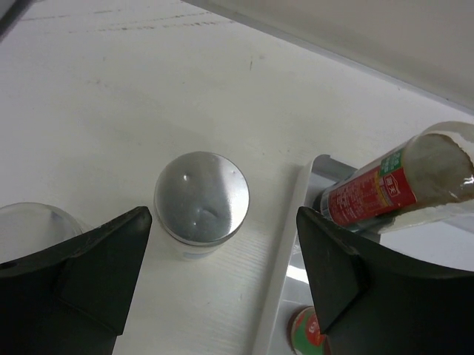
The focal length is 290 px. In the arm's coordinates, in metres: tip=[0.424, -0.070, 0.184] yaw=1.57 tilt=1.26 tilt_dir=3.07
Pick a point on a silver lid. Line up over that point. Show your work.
Silver lid: pixel (201, 191)
Going straight down, the gripper lands at: (216, 223)
Gap right in the image: about -0.009 m
Gap up in the image: about 0.018 m
Image right, in the arm's axes = (cos(yaw), sin(yaw)) = (cos(1.57), sin(1.57)) = (0.001, 1.000)
Image up, in the arm's axes = (-sin(yaw), cos(yaw)) = (-1.000, 0.001)
Move = gap right * image right + gap up * image up = -0.009 * (0.001, 1.000) + 0.018 * (-1.000, 0.001) = (-0.018, -0.009) m
Goal = tip + move = (0.424, -0.070) + (-0.018, -0.009) = (0.406, -0.079) m
Length of the move = sqrt((-0.018)^2 + (-0.009)^2) = 0.02012 m
Already lined up (within 0.02 m)? 0.02012 >= 0.02, so no
